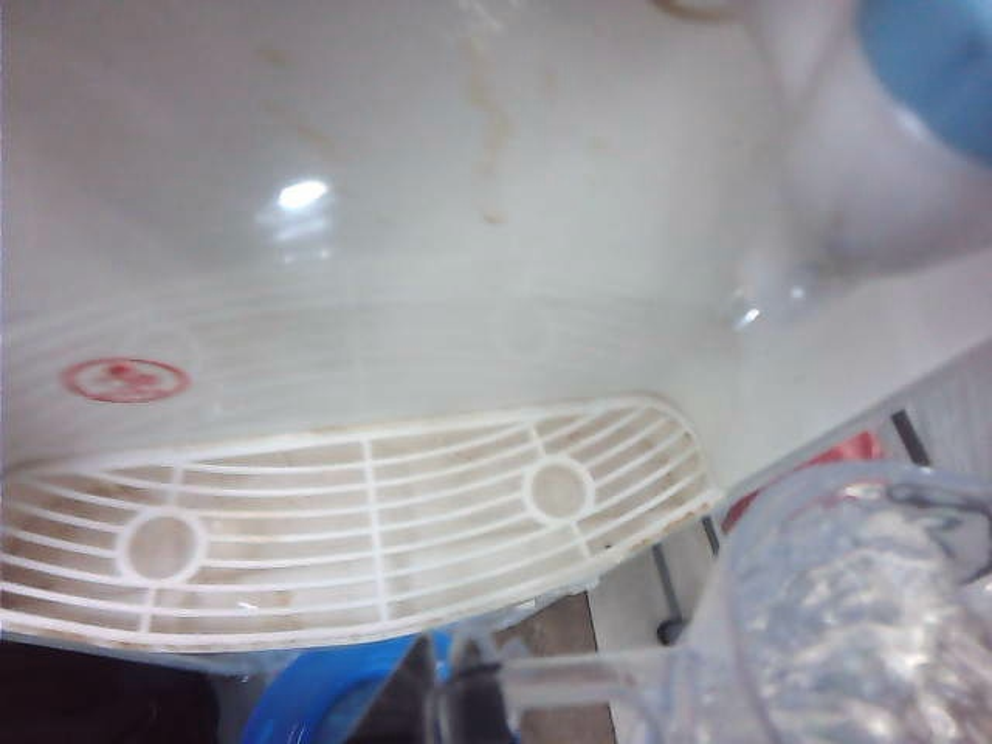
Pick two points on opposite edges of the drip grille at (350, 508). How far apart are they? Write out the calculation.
Actual span: about 6.4 cm
Edge pixels: (342, 432), (366, 640)
Span in the image = sqrt((366 - 342)^2 + (640 - 432)^2) = 209 px
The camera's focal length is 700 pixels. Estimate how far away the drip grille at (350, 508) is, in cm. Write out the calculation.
Depth = focal length * actual span / span in the image = 700 * 6.4 / 209 = 21.4 cm
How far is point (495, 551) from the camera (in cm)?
22.5
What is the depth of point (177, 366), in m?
0.171
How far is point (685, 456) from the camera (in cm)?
24.3
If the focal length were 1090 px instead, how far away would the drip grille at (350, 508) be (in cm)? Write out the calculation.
Depth = focal length * actual span / span in the image = 1090 * 6.4 / 209 = 33.4 cm
